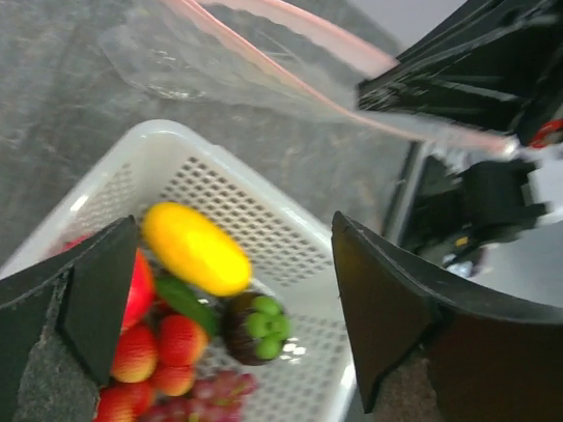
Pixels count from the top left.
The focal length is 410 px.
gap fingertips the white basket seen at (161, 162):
21.9 centimetres
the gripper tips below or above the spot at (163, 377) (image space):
above
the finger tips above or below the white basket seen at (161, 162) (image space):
below
